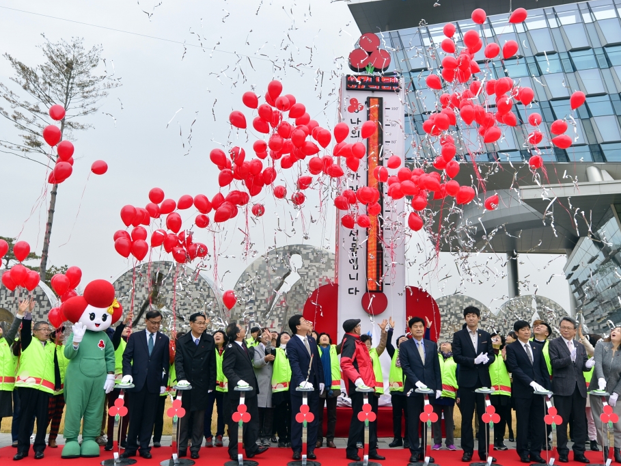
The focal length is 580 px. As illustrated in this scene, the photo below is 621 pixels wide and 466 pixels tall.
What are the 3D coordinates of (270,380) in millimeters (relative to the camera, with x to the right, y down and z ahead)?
(-498, 1845, 7295)

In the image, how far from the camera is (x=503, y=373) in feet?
22.8

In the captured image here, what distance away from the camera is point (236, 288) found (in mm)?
13566

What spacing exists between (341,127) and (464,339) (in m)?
3.70

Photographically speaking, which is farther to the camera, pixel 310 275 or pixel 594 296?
pixel 594 296

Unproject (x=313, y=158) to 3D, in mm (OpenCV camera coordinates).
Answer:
(56, -1145, 8771)

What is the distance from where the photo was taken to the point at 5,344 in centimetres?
670

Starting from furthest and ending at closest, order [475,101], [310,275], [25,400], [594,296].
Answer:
[594,296]
[310,275]
[475,101]
[25,400]

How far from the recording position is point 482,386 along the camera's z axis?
22.2 feet

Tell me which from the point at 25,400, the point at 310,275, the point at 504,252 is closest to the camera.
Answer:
the point at 25,400

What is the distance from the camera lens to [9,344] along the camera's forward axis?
6.81 meters

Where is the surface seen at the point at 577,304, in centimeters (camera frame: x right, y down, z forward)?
(1405, 375, 2982)

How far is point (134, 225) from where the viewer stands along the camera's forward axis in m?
9.50

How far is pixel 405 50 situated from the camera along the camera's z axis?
84.8ft

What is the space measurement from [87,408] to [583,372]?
18.8 feet

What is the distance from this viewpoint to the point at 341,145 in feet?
28.4

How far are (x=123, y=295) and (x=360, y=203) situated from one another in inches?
251

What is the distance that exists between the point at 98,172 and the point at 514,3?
71.3 feet

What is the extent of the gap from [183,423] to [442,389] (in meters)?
3.12

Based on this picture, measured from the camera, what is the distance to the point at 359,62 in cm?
1040

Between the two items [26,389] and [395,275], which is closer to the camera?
[26,389]

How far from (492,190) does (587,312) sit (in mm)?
7491

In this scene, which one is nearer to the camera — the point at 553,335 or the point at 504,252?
the point at 553,335
